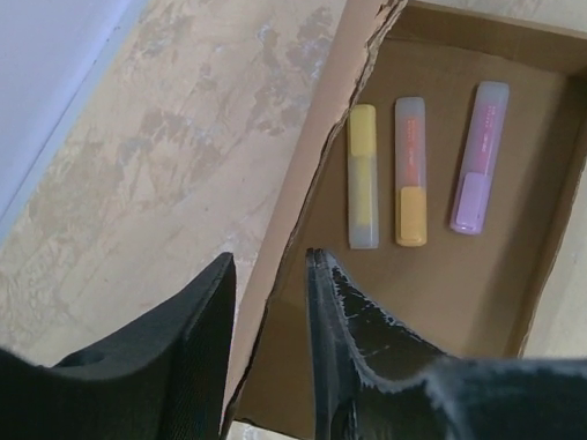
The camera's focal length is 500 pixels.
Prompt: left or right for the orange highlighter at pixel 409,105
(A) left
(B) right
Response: (B) right

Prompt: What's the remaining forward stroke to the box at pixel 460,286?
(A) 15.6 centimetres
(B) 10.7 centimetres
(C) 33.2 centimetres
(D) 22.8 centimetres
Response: (B) 10.7 centimetres

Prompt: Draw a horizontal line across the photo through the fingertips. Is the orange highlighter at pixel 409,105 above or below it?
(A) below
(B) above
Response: (B) above

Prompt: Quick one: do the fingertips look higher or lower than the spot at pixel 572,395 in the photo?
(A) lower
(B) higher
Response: (B) higher

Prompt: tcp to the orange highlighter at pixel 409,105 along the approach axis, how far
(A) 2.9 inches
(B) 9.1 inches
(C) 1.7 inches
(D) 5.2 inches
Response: (B) 9.1 inches

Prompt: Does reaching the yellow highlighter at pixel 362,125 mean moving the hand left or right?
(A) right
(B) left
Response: (A) right

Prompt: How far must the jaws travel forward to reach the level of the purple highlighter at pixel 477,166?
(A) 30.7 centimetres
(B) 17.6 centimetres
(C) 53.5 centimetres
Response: (B) 17.6 centimetres

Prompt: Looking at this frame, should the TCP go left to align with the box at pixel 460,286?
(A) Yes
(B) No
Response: (B) No

